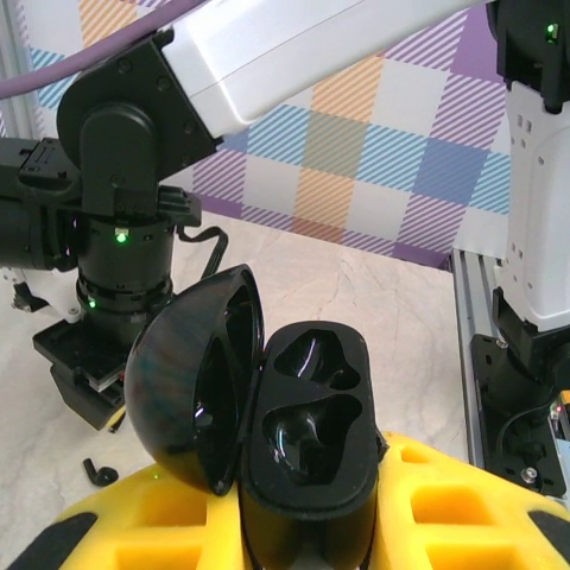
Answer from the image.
**Question:** If the image were mirrored left to right before planning, on which side, right or left, would the lid at column 194, row 359 appear?
**Answer:** Right.

**Question:** For a grab at the centre of this view, which way would the grab be too far relative to the lid at column 194, row 359, right or left?
**Answer:** Right.

